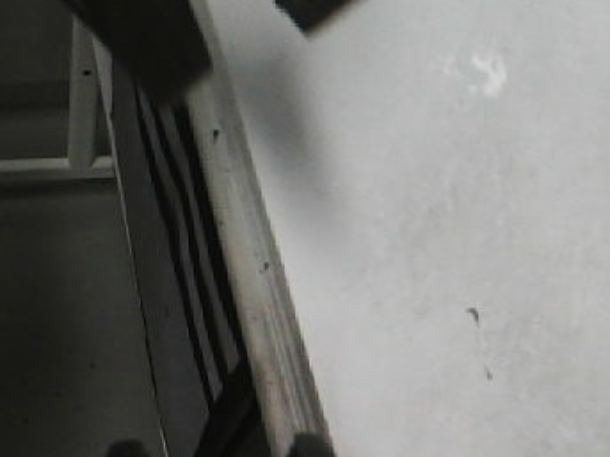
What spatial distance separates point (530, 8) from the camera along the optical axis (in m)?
0.286

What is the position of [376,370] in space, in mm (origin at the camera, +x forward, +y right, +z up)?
(262, 21, -42)

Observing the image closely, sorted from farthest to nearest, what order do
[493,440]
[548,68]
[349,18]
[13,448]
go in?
[13,448] → [349,18] → [548,68] → [493,440]

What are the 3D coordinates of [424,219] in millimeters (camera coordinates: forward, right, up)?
(274, 36, 3)

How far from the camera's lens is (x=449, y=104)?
0.287m

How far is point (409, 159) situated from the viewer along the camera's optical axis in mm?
286

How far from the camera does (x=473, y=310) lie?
9.92 inches

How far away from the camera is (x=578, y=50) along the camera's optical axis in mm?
272

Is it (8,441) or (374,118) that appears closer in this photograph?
(374,118)

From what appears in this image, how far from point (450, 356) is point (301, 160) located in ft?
0.310

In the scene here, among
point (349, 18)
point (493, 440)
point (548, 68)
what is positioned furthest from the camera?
point (349, 18)

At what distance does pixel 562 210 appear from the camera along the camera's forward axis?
0.824ft

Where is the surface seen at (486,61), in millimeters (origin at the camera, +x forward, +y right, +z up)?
(286, 56, 52)

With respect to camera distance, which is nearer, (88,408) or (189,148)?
(189,148)

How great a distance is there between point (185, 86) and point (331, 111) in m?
0.159

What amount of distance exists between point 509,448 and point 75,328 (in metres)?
1.076

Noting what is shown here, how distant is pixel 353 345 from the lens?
0.885 feet

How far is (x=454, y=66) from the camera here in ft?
0.956

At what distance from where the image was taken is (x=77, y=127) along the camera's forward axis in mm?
1240

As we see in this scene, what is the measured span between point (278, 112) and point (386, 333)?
0.330 ft

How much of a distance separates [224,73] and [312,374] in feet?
0.437

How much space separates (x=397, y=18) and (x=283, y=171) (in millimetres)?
65
